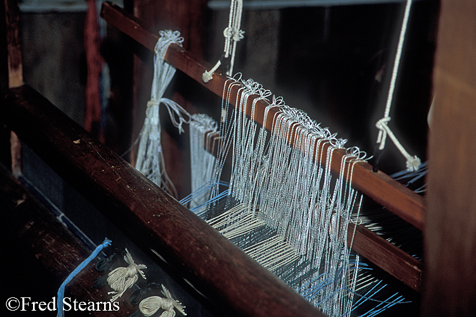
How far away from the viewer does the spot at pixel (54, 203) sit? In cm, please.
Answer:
101.0 cm.
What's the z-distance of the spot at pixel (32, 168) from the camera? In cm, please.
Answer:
106.4 cm.
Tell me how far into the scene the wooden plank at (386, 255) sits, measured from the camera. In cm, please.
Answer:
78.4 cm.
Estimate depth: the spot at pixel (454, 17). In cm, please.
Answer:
56.8 cm.
